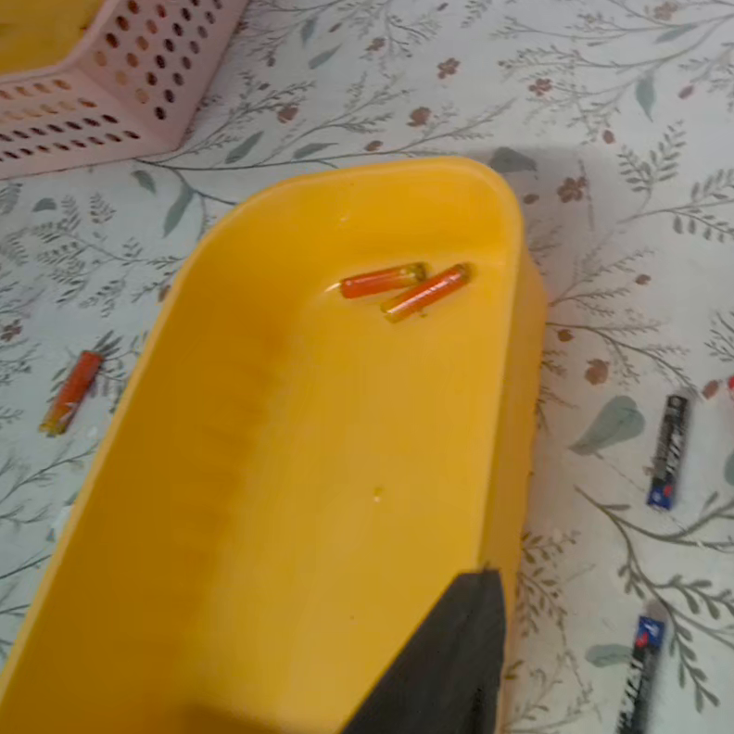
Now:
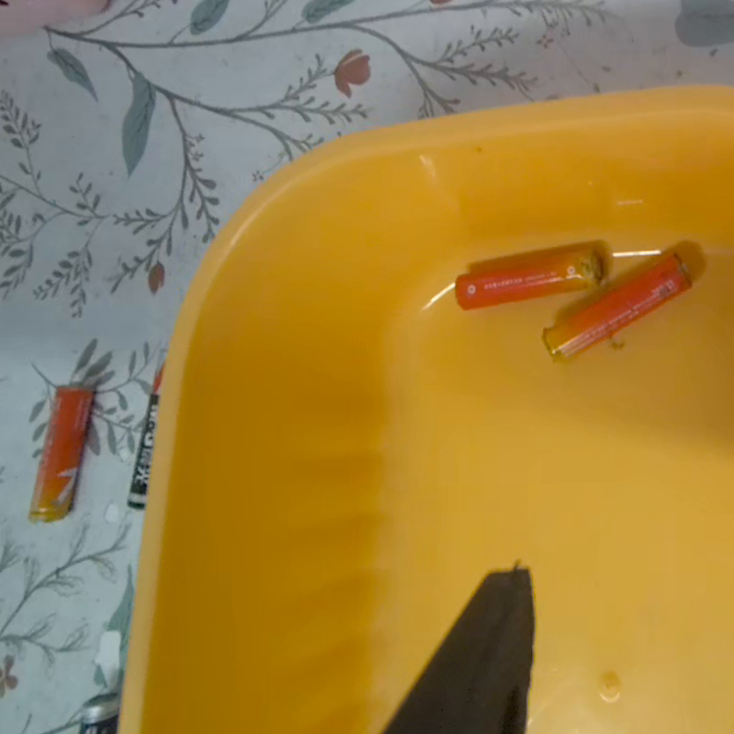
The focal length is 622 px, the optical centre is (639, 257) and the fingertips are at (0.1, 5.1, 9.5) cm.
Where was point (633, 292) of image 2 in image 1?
[434, 283]
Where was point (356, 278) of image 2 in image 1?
[284, 266]
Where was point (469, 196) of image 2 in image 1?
[351, 220]
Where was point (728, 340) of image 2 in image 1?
[481, 311]
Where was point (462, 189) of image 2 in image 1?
[348, 215]
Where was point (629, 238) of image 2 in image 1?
[439, 260]
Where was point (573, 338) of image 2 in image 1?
[398, 306]
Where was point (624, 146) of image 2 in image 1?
[415, 188]
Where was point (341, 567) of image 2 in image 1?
[236, 426]
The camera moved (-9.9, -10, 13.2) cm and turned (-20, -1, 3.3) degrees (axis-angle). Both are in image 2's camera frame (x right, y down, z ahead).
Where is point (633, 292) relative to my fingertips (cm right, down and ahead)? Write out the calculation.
Match in image 1: (434, 283)
Lens distortion: small
Without the rotation = (434, 283) rotated by (20, 1, -3.3) degrees = (433, 73)
Shift in y = 73 − 292 = -219 px
Pixels from centre = 73 − 257 = -184 px
Depth = (focal length × move down − pixels from centre × move ahead) ÷ shift = (622 × (-10) − (-184) × 13.2) ÷ (-219) = (-6220 − (-2428.8)) ÷ (-219) = -3791.2 ÷ (-219) = 17.3 cm
Right of the camera = (x − centre x) × depth ÷ focal length = (633 − 639) × 17.3 ÷ 622 = -0.2 cm
Down from the camera = (y − centre y) × depth ÷ focal length = (292 − 257) × 17.3 ÷ 622 = 1.0 cm
From the fingertips = (right, down, depth) − fingertips = (-0.2, 1.0, 17.3) − (0.1, 5.1, 9.5) = (-0.3, -4.1, 7.8) cm
Between the fingers? no
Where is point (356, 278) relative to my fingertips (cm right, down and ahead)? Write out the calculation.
Match in image 1: (284, 266)
Lens distortion: small
Without the rotation = (284, 266) rotated by (20, 1, -3.3) degrees = (275, 64)
Shift in y = 64 − 278 = -214 px
Pixels from centre = 64 − 257 = -193 px
Depth = (focal length × move down − pixels from centre × move ahead) ÷ shift = (622 × (-10) − (-193) × 13.2) ÷ (-214) = (-6220 − (-2547.6)) ÷ (-214) = -3672.4 ÷ (-214) = 17.2 cm
Right of the camera = (x − centre x) × depth ÷ focal length = (356 − 639) × 17.2 ÷ 622 = -7.8 cm
Down from the camera = (y − centre y) × depth ÷ focal length = (278 − 257) × 17.2 ÷ 622 = 0.6 cm
From the fingertips = (right, down, depth) − fingertips = (-7.8, 0.6, 17.2) − (0.1, 5.1, 9.5) = (-7.9, -4.5, 7.7) cm
Between the fingers? no
